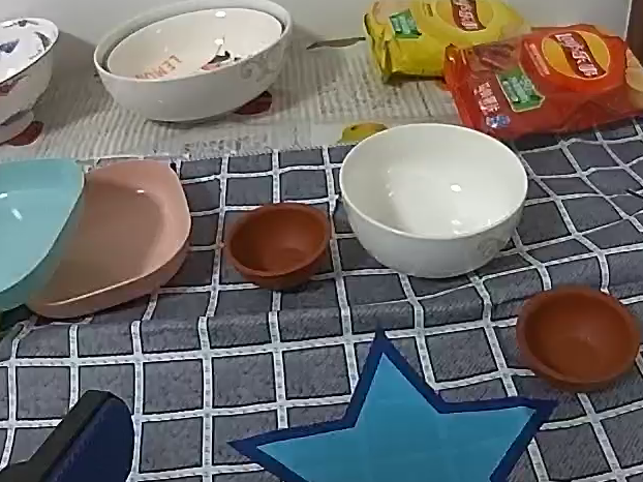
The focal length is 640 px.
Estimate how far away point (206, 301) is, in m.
0.41
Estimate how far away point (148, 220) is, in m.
0.46
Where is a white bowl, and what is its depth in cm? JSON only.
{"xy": [434, 196], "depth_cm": 45.8}
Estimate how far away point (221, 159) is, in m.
0.52
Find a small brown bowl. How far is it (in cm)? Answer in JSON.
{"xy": [578, 335], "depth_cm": 37.0}
